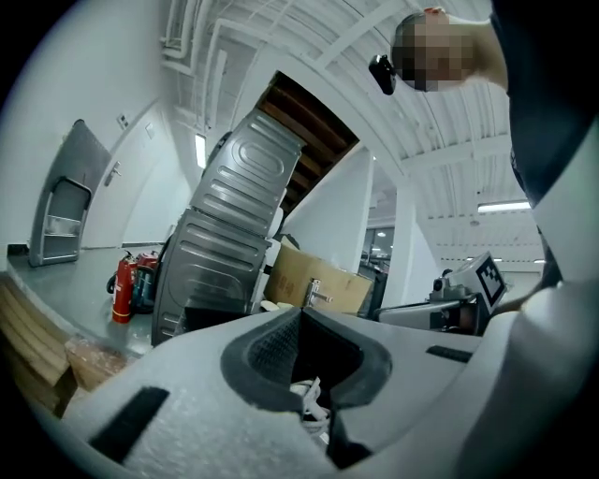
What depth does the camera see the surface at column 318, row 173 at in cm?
192.4 cm
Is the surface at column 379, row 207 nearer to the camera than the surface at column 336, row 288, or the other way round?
the surface at column 336, row 288
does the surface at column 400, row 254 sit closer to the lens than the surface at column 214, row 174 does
no
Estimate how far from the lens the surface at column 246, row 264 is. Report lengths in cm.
77.7 cm
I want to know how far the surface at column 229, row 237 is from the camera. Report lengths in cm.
72.5 cm
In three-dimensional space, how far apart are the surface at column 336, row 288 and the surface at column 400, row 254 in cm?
134.9 cm
